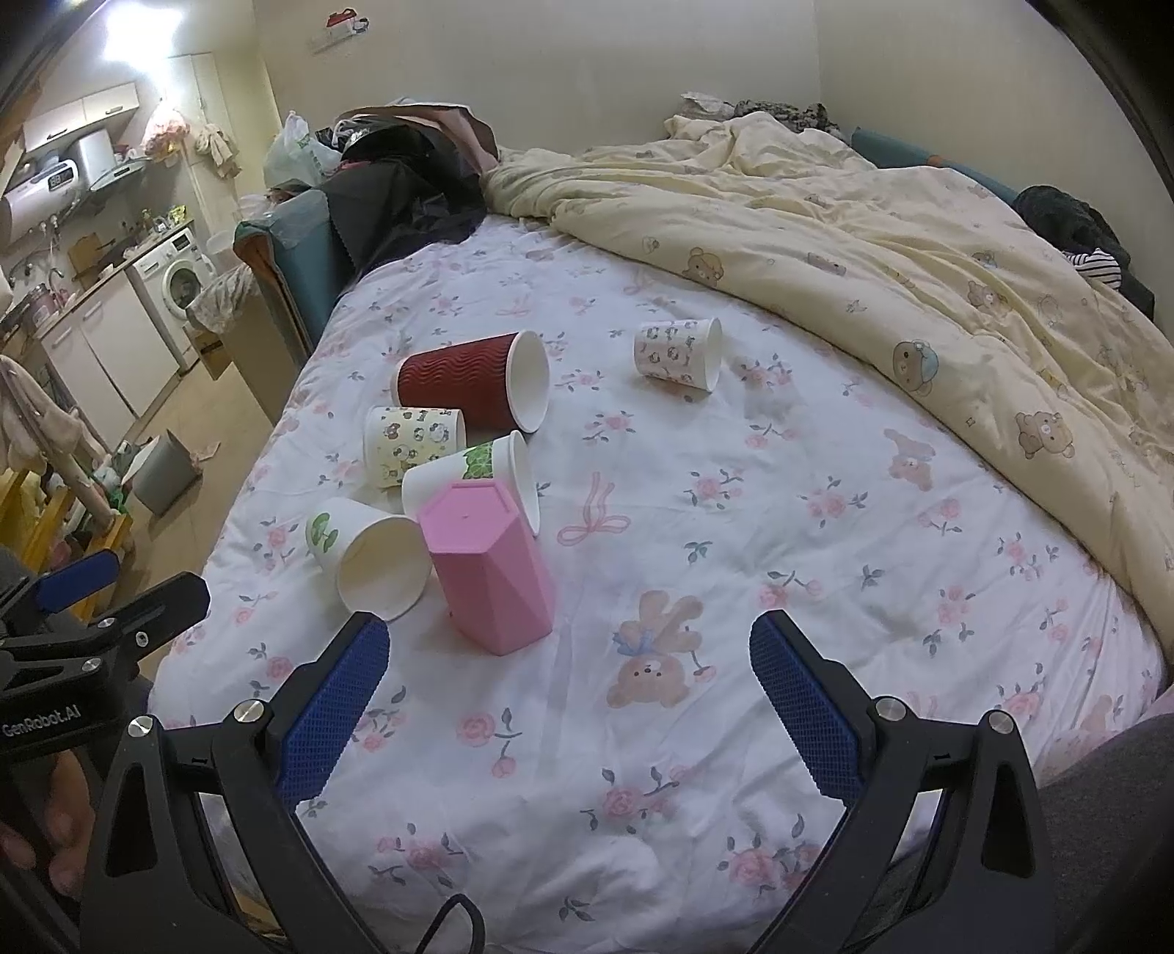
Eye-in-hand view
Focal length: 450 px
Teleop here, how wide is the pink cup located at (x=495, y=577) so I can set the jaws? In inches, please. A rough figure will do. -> 2 in
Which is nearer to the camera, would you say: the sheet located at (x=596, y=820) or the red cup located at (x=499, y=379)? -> the sheet
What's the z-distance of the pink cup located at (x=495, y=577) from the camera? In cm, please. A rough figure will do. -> 21 cm
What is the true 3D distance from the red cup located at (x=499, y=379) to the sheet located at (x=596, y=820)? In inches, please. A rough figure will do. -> 12 in
